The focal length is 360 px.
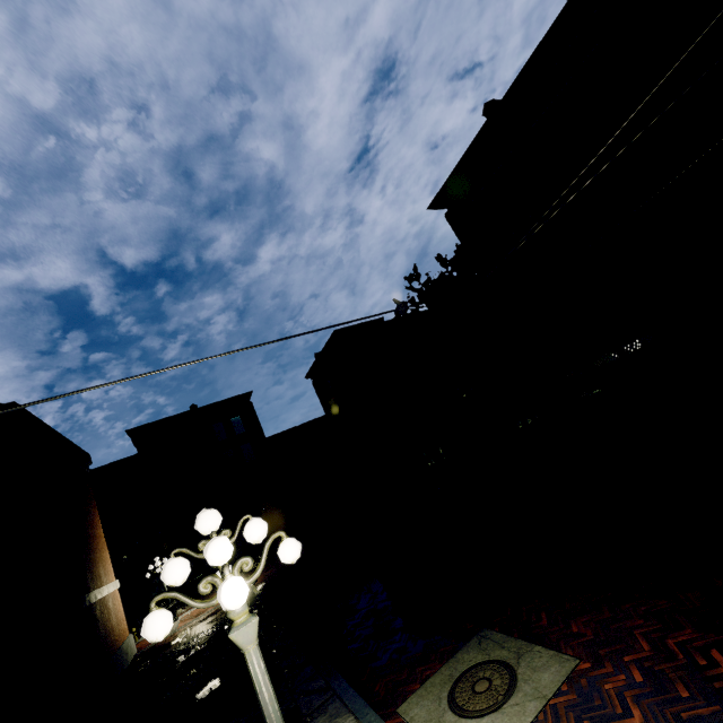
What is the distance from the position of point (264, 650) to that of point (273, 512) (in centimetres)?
2617

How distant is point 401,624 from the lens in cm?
820

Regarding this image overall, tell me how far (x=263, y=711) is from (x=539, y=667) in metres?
4.05

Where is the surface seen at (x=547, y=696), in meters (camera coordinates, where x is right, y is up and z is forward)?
(2.35, -4.23, 4.56)

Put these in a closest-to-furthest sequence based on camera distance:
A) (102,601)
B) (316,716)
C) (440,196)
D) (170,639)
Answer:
(316,716) → (102,601) → (170,639) → (440,196)

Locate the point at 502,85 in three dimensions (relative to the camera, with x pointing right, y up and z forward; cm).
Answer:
(2976, 5845, 7650)

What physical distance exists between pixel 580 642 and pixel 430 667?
2.53 meters

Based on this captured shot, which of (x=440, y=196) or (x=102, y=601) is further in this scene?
(x=440, y=196)

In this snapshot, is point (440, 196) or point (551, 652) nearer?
point (551, 652)

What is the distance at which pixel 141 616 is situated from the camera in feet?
100

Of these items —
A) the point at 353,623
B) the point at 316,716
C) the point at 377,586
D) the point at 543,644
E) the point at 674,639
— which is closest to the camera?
the point at 674,639

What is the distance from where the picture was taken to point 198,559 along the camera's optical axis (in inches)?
1232

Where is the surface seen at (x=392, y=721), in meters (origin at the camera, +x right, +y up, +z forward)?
(0.47, -5.40, 5.43)

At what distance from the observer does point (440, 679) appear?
19.0 feet

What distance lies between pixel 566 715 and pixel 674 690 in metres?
1.19

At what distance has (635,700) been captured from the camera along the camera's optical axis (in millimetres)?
4008

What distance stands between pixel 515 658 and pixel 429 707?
1467mm

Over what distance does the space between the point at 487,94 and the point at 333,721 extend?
101034mm

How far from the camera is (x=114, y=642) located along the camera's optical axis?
51.3ft

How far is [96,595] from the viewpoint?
14.9 m

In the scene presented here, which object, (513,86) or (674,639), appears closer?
(674,639)

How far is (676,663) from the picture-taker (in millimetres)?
4203

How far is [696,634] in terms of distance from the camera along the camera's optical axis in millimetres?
4445
